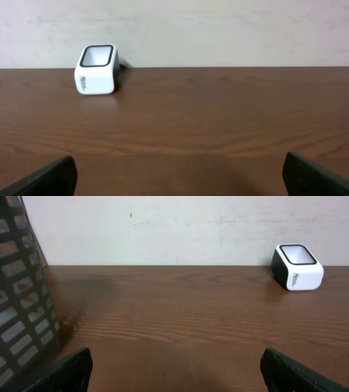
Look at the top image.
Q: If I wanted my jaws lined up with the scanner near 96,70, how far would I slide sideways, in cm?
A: Should be 18.0 centimetres to the left.
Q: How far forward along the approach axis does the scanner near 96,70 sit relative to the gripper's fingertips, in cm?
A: Estimated 36.6 centimetres.
